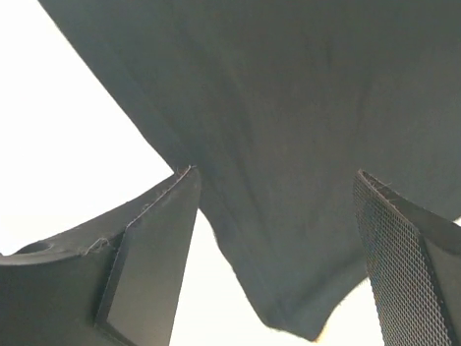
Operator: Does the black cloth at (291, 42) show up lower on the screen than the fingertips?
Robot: No.
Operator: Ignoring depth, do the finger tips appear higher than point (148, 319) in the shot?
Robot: Yes.
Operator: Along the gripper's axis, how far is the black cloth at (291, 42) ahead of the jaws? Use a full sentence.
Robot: The forward offset of the black cloth at (291, 42) from the gripper's fingertips along the tool axis is 13.0 cm.
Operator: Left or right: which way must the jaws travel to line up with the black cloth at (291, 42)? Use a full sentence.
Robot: For alignment with the black cloth at (291, 42), the direction of travel is right.
